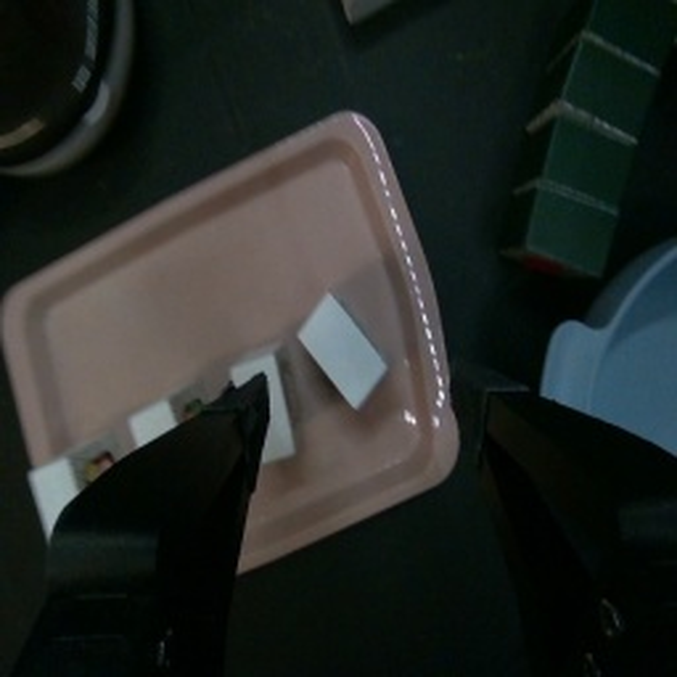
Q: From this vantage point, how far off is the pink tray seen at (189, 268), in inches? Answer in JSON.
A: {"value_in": 9.8}
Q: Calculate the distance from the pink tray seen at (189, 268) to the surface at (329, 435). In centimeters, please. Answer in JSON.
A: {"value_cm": 11.2}
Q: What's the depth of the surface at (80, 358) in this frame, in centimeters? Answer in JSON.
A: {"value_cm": 25.4}
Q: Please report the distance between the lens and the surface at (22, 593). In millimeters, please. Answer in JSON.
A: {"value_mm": 262}
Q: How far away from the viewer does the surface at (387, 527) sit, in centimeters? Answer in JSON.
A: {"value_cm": 24.1}
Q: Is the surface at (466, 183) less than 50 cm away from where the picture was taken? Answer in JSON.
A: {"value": true}
